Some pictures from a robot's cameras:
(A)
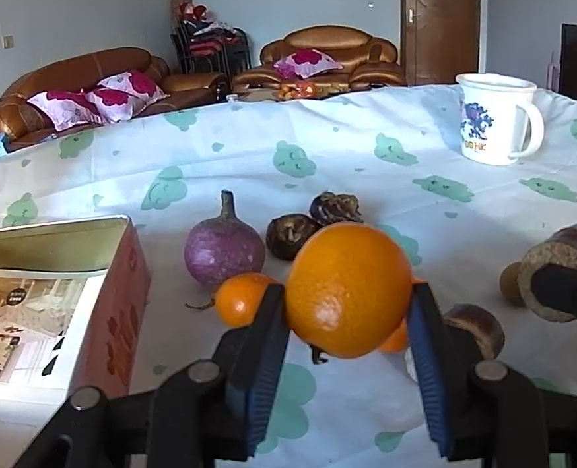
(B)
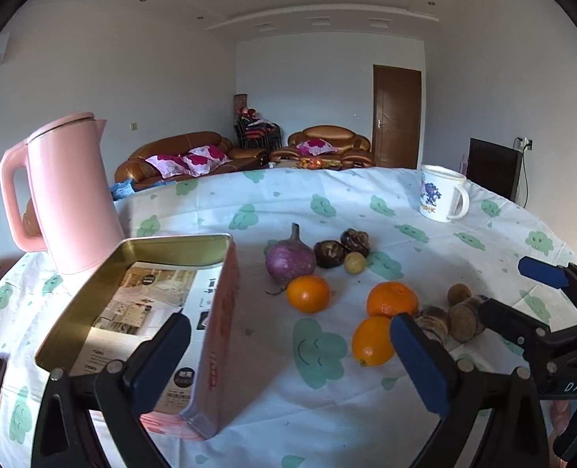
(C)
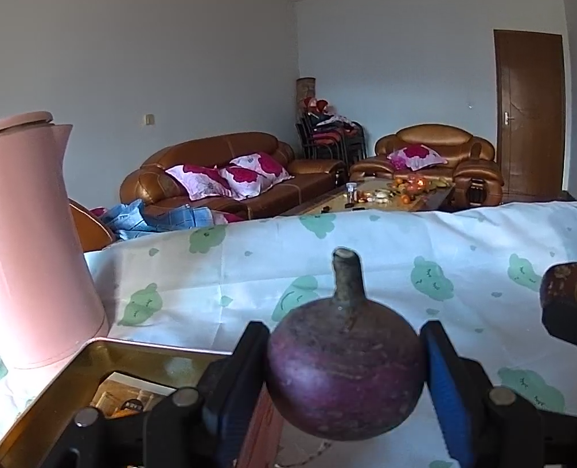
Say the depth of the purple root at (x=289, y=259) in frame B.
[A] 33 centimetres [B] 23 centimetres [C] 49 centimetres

B

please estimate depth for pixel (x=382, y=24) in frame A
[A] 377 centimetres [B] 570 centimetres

A

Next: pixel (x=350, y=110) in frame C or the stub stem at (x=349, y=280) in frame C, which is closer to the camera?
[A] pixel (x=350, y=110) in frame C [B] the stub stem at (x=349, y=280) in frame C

B

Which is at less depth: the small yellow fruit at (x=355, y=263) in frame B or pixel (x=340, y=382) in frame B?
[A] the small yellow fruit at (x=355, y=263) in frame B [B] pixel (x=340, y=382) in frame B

B

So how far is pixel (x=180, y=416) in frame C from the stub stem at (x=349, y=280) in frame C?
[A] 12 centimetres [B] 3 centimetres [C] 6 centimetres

C

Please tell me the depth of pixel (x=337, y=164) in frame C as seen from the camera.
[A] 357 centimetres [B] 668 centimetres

A

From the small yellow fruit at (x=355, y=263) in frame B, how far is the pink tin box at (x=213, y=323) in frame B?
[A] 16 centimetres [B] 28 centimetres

A

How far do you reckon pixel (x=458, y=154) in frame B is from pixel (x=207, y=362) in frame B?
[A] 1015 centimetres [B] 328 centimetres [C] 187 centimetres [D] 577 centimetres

B

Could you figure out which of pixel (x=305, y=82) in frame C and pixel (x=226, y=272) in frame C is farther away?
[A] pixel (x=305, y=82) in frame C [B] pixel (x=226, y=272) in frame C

A

